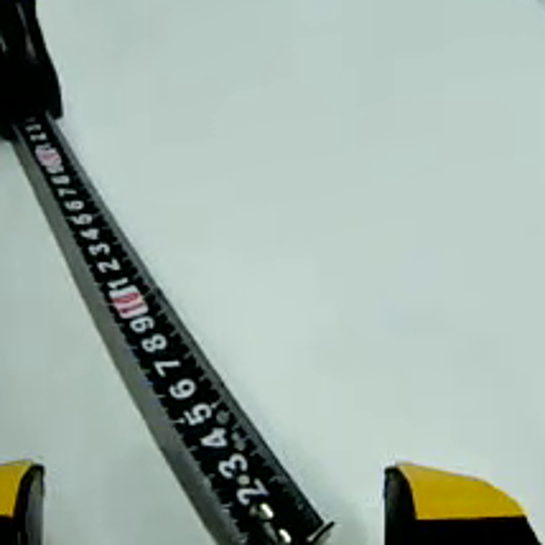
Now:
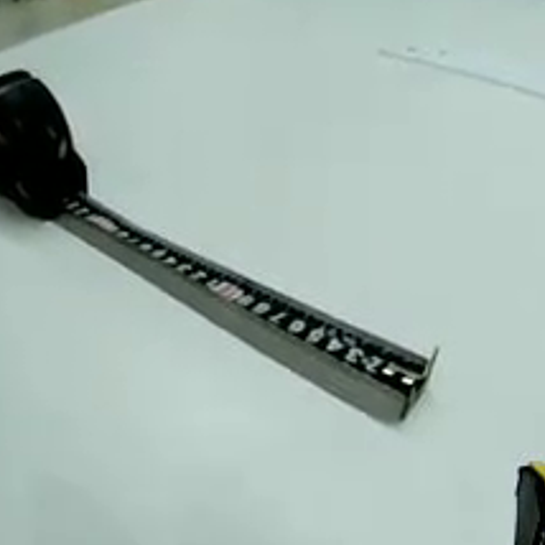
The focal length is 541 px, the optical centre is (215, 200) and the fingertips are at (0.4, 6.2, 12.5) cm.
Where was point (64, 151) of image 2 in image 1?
[34, 55]
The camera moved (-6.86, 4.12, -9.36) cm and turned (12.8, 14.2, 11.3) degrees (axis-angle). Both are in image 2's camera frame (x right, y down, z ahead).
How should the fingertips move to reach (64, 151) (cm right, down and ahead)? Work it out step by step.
Same point in image 1: (34, 55)
Lens distortion: large, but it mostly cancels out here
Without the rotation = (34, 55) rotated by (-12.8, -14.2, -11.3) degrees = (-140, 224)
Shift in x = -140 − 64 = -204 px
Pixels from centre = -140 − 215 = -355 px
Depth = (focal length × move right − pixels from centre × move ahead) / shift = (541 × (-6.86) − (-355) × (-9.36)) / (-204) = (-3711.26 − 3322.8) / (-204) = -7034.06 / (-204) = 34.5 cm
Right of the camera ≈ -9.9 cm
Down from the camera ≈ -3.2 cm
From the fingertips = (right, down, depth) − fingertips = (-9.9, -3.2, 34.5) − (0.4, 6.2, 12.5) = (-10.3, -9.4, 22.0) cm
Between the fingers? no
